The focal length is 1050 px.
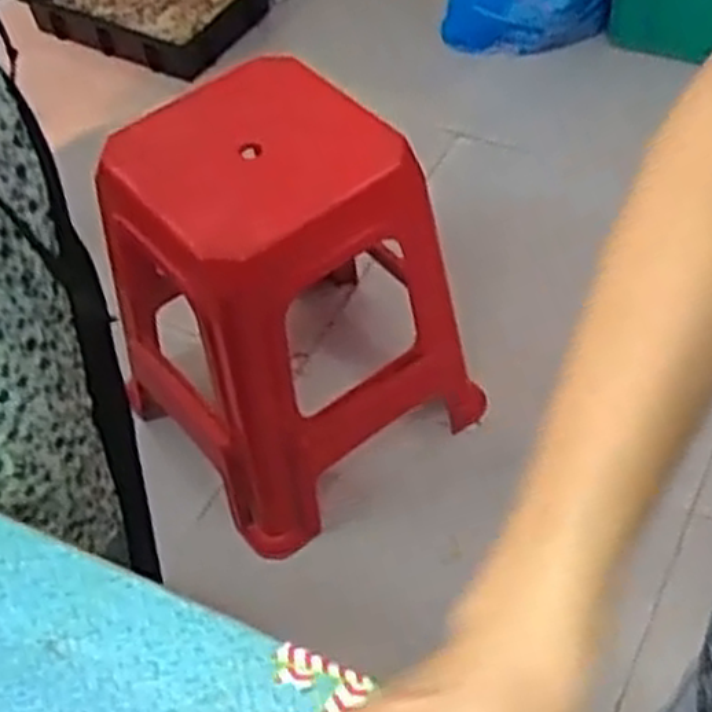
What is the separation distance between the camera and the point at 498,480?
1.438 meters

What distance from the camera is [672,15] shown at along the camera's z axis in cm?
185.1

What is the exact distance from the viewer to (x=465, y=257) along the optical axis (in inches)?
67.75

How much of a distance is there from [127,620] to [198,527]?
2.867 feet

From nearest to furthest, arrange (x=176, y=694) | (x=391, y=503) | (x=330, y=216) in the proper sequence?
(x=176, y=694) → (x=330, y=216) → (x=391, y=503)

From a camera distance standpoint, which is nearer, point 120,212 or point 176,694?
point 176,694

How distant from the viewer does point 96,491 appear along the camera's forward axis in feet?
2.275

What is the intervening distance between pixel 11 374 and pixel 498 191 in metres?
1.301

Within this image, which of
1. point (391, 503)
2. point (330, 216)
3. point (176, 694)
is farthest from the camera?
point (391, 503)

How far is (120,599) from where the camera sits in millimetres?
543

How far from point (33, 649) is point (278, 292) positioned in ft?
1.995

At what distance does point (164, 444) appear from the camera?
143.3 cm

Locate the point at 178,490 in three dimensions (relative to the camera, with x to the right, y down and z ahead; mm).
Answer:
(-242, 183, 1418)

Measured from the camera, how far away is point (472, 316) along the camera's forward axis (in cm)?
169.8

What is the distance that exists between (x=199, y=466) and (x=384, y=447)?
0.808 feet

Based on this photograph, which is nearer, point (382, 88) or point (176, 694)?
point (176, 694)

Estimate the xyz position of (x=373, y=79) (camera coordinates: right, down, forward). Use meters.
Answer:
(0.029, -0.466, 1.801)

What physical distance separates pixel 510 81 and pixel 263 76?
76.3 centimetres

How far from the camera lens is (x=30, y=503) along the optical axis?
622 mm

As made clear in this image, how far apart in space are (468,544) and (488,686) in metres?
1.027

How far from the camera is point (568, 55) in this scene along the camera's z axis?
186.5cm

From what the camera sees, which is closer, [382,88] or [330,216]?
[330,216]

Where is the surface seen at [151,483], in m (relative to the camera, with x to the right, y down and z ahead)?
(-0.283, 0.177, 1.446)
